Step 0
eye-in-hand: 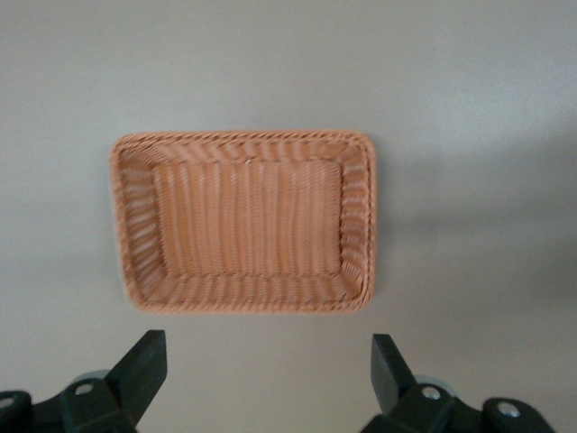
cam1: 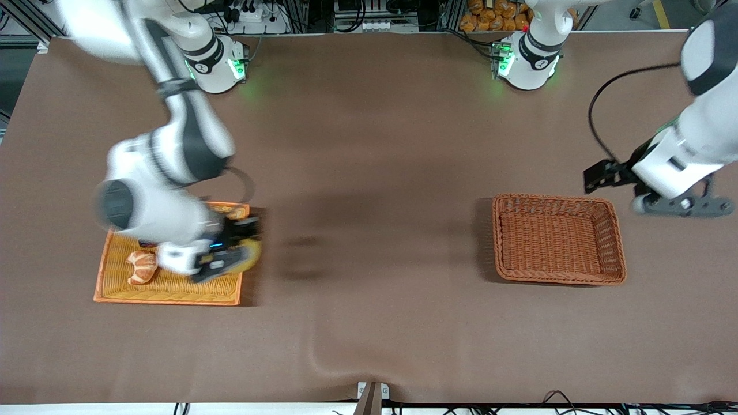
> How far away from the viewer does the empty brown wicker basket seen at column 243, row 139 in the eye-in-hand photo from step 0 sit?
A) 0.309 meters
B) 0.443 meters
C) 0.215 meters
B
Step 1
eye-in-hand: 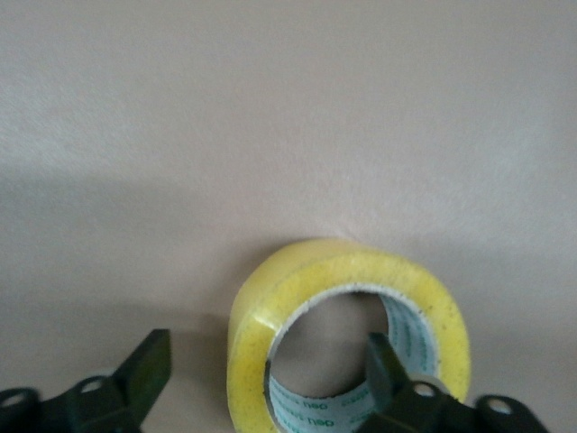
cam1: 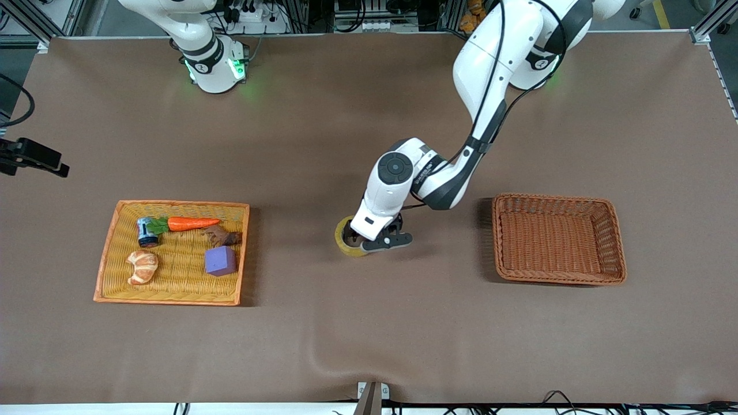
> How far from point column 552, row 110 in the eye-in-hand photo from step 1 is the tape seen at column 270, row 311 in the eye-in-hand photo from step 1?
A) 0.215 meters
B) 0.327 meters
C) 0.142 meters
A
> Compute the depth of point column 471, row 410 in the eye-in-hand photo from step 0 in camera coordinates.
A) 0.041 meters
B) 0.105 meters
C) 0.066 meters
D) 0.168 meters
B
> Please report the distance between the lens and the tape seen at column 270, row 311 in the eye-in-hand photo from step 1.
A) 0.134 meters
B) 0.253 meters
A
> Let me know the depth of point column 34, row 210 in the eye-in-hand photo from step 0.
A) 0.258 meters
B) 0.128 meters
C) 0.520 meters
C
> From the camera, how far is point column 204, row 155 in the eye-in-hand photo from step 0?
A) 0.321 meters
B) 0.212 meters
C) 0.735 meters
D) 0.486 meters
D
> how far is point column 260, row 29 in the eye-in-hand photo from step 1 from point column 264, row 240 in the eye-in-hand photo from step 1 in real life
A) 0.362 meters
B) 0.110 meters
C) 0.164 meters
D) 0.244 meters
B
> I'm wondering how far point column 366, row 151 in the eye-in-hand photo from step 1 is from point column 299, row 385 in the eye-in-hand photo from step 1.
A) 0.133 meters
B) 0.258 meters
A
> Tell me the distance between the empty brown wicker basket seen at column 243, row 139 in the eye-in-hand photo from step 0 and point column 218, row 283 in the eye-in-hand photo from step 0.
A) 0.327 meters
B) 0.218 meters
B
